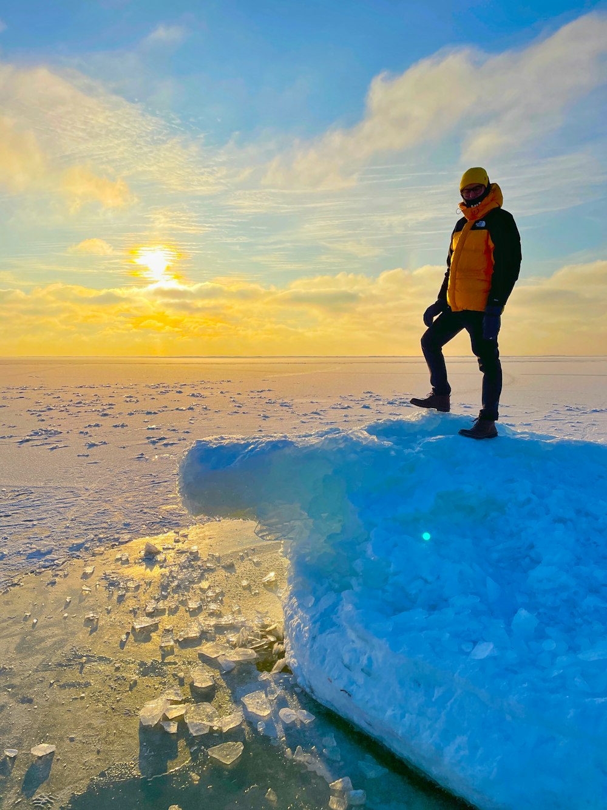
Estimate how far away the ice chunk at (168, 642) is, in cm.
314.8
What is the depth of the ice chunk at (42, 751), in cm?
233.4
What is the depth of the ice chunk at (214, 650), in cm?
306.4
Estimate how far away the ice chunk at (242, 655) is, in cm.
302.7
